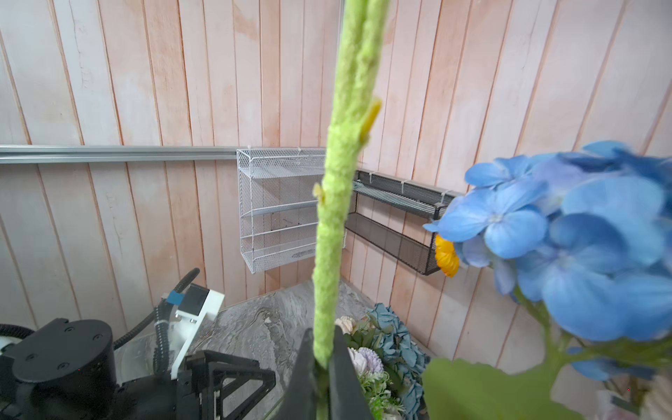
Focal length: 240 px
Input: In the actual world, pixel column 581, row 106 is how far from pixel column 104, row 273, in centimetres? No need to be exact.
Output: About 100 centimetres
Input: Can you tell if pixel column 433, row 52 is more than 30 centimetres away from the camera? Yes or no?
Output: Yes
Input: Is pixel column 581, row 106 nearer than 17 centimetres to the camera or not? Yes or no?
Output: No
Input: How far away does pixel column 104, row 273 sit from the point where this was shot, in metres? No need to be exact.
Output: About 0.57 metres
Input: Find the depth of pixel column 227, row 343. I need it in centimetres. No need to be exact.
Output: About 59 centimetres
